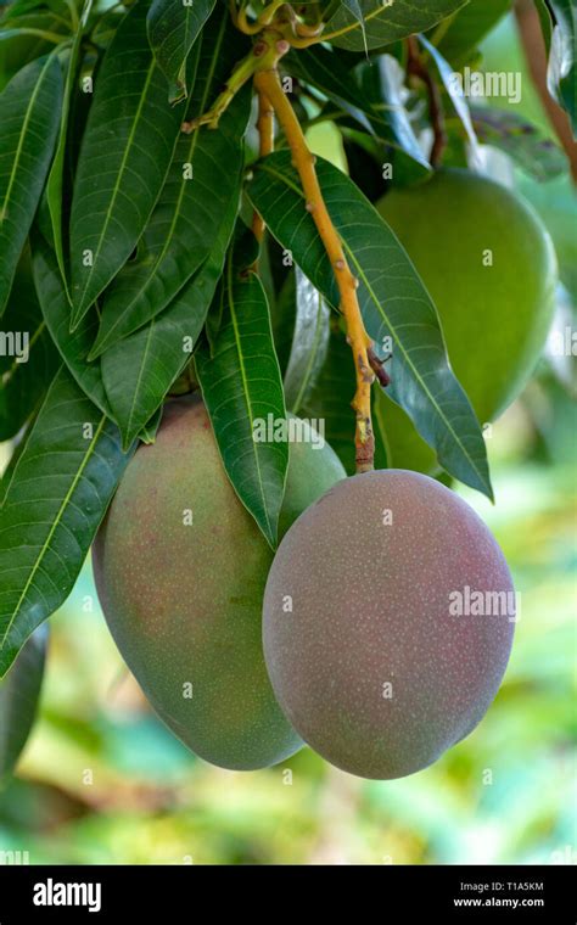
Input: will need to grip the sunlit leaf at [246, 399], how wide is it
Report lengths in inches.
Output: 1.0 in
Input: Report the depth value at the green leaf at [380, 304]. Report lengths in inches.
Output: 22.1 in
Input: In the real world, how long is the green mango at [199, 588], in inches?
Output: 4.4 in
